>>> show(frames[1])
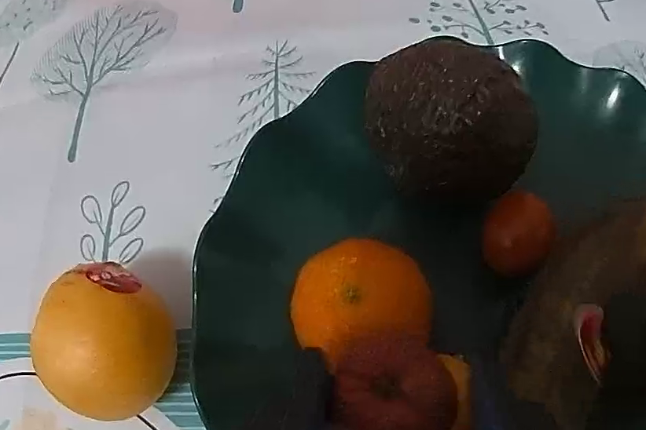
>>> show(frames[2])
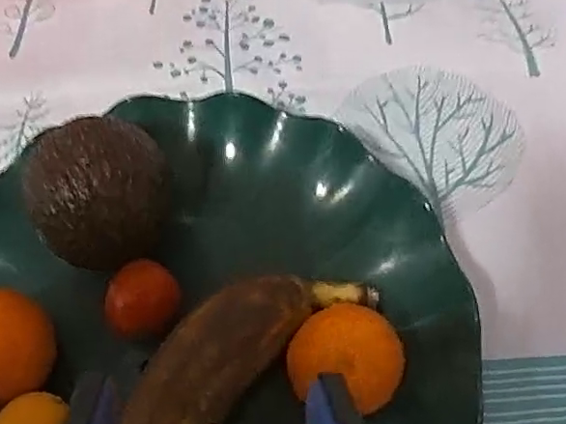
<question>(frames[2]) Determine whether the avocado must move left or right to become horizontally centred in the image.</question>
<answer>Right</answer>
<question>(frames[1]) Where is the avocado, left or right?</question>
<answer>Right</answer>
